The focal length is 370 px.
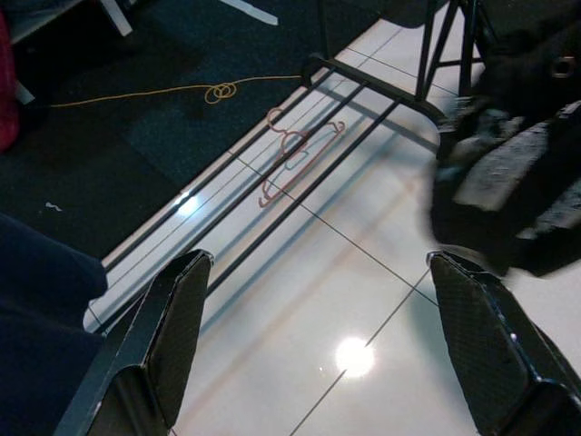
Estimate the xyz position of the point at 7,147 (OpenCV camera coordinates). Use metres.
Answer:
(-0.896, -0.215, 1.150)

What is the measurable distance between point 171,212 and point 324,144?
1.417ft

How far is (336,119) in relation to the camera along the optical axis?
3.338 feet

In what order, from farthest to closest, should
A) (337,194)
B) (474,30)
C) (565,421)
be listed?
(337,194) → (474,30) → (565,421)

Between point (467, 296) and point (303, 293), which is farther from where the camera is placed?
point (303, 293)

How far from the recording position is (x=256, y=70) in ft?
3.832

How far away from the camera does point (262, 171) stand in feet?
3.173

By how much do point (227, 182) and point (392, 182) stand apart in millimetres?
417

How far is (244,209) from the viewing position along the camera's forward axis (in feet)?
2.996

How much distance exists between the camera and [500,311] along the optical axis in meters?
0.078

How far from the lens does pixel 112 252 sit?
0.909 metres

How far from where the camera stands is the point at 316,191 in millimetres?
907

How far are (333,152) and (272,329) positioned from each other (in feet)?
1.540

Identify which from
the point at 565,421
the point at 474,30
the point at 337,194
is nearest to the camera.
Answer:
the point at 565,421

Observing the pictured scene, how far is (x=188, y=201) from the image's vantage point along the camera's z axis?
37.47 inches

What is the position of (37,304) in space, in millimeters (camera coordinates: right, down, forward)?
(-315, 108, 451)

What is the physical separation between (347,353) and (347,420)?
11.3cm

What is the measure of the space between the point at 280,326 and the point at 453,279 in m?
0.694

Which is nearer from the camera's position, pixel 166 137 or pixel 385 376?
pixel 385 376

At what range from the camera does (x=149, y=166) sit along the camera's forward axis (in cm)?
102.6

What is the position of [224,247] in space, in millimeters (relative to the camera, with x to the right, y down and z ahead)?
(-163, 73, 867)

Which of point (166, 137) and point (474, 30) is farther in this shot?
point (166, 137)

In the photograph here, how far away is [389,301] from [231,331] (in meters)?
0.331
